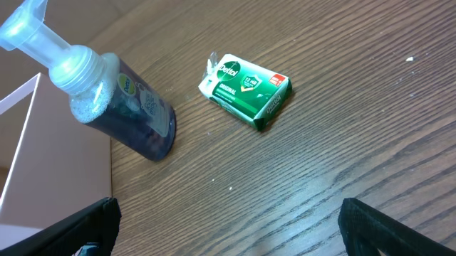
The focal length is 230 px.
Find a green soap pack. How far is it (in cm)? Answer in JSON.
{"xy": [249, 89], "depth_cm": 22.1}
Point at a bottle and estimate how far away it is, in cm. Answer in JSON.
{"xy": [116, 105], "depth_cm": 20.3}
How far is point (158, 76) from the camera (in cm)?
35.0
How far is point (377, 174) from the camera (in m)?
0.168
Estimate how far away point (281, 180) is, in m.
0.196
